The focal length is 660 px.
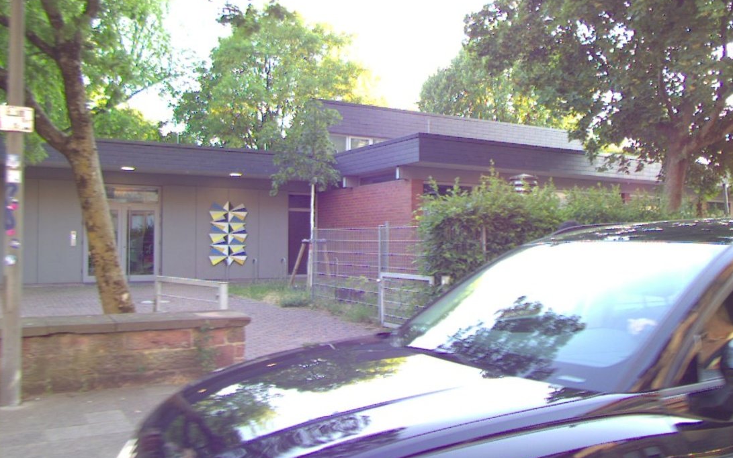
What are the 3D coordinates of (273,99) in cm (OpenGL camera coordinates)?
(-502, 677, -3588)

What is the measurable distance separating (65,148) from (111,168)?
11.7 m

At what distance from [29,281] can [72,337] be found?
11.5m

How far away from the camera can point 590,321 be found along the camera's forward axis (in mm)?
3522

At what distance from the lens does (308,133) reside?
1483 cm

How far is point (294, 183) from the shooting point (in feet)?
70.6

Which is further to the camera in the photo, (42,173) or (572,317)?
(42,173)

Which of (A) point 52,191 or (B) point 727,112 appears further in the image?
(A) point 52,191

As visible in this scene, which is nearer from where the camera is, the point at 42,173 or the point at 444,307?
the point at 444,307

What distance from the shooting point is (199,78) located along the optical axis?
3806 cm

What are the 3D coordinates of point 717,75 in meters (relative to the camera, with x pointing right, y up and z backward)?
(5.50, 2.32, -10.29)

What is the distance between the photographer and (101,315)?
634cm

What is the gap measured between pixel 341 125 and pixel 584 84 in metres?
9.68

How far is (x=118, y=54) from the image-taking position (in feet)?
31.0

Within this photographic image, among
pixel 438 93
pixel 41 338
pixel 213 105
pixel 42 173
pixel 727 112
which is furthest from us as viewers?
pixel 438 93

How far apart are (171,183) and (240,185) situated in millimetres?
2103

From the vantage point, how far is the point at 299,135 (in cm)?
1533

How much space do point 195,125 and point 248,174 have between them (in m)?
19.4

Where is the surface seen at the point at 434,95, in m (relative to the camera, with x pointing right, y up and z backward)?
(6.60, 12.42, -63.83)

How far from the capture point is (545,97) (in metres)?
14.2

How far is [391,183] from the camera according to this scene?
57.9 feet

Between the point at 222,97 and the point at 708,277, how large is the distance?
35.4 m

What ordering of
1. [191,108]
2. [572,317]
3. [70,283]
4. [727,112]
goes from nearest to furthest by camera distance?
[572,317], [727,112], [70,283], [191,108]
